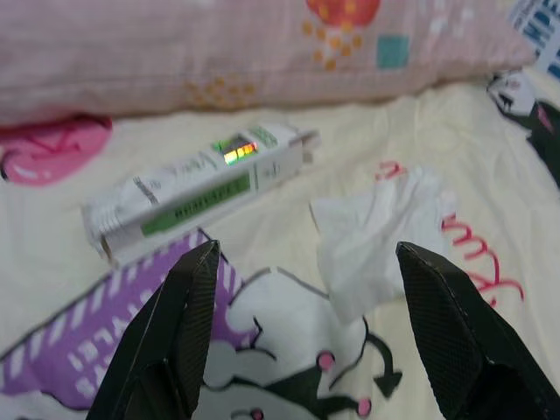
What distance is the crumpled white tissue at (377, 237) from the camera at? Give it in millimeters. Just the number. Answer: 232
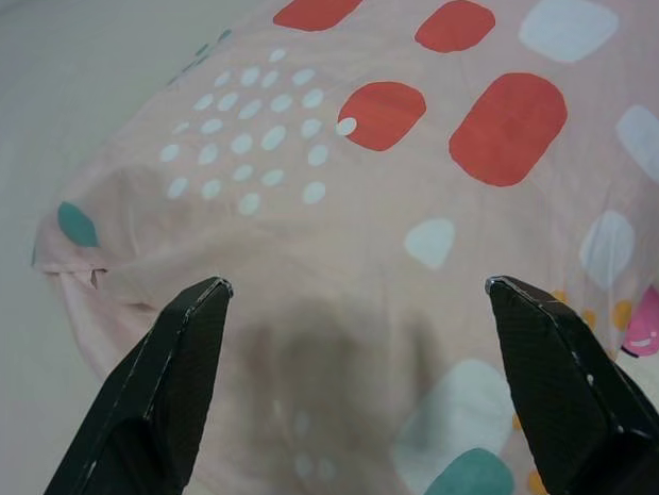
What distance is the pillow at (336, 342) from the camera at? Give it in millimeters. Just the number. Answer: 217
